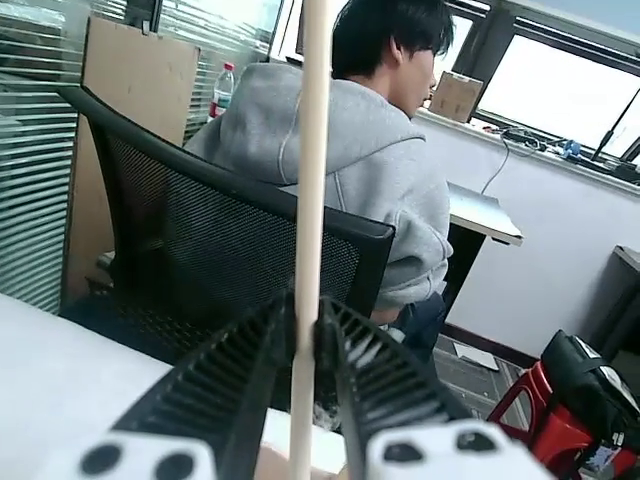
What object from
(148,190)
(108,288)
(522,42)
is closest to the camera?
(148,190)

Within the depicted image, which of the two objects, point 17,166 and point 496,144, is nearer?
point 17,166

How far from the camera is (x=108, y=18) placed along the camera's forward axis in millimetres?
898

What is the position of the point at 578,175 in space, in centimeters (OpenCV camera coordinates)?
(108.9, -28.2, 196.6)

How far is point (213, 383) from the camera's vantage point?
9.3 centimetres

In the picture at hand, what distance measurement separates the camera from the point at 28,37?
2.531ft

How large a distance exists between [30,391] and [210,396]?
0.359 m

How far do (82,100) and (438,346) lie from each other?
1.869 m

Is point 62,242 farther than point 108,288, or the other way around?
point 62,242

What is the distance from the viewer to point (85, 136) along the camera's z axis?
40.13 inches

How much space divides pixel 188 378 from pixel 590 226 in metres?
2.263

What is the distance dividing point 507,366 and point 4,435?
219.4cm

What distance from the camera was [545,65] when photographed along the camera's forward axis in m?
2.010

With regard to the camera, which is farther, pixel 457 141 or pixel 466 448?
pixel 457 141

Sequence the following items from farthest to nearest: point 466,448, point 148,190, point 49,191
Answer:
point 49,191 > point 148,190 > point 466,448

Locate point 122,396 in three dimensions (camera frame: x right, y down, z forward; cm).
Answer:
(-17.6, 13.4, 38.9)

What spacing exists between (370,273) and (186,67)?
0.837 metres

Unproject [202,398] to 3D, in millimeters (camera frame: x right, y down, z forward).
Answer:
(-24, 31, 89)

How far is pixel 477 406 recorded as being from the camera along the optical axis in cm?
179.5

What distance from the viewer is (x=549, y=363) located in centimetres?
129.2

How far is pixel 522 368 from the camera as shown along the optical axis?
2.214 m

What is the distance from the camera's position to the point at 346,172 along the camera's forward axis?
686mm

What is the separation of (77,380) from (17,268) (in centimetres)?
71.3
